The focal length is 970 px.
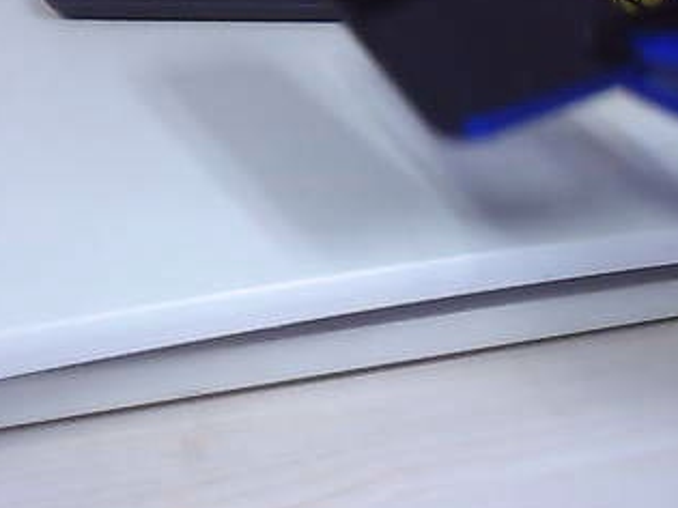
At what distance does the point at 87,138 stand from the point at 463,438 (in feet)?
0.647

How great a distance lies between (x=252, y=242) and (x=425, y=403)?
0.090 metres

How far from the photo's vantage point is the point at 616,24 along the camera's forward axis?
32.2cm

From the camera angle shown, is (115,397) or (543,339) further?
(543,339)

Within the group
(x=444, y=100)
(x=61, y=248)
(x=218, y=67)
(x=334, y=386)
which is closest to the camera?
(x=444, y=100)

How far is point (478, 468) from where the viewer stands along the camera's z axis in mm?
342

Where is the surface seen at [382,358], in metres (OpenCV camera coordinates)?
(0.017, 0.041, 0.379)

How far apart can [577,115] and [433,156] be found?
0.303 ft

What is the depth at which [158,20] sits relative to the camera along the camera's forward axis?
53.8 cm

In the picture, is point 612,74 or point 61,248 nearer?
point 612,74

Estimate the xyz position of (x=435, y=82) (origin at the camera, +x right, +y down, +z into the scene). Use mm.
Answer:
(31, -55, 316)

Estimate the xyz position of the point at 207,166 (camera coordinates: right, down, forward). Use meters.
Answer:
(-0.052, -0.035, 0.403)

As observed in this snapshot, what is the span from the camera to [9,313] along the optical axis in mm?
313

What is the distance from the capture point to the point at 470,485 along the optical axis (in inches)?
13.17

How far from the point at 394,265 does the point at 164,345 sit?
84 mm

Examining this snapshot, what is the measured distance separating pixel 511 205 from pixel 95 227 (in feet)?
0.523

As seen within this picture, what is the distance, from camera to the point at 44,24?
1.705 feet

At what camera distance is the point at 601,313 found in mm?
405

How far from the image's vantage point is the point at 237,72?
489mm

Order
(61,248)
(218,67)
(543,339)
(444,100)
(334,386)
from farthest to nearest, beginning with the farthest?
(218,67), (543,339), (334,386), (61,248), (444,100)

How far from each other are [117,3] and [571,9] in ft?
0.893

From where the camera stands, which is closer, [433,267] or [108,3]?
[433,267]

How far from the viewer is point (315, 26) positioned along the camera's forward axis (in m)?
0.551
